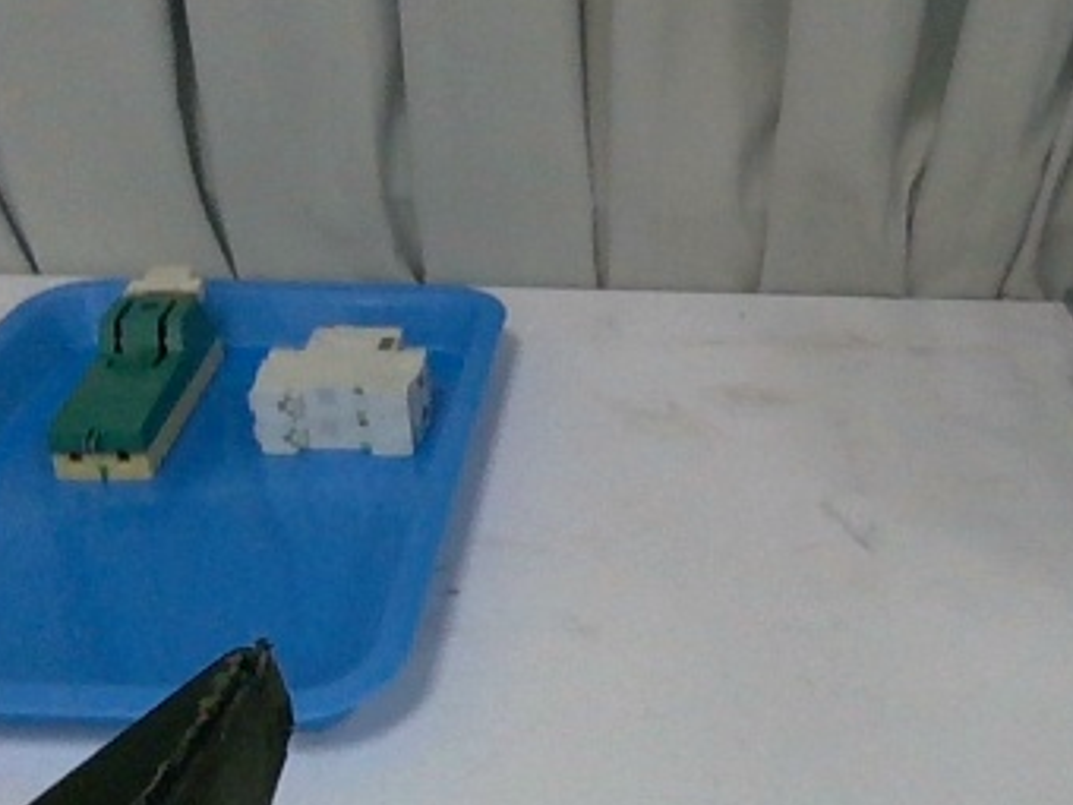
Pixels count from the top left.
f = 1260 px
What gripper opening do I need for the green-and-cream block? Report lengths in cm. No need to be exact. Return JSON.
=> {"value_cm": 5}
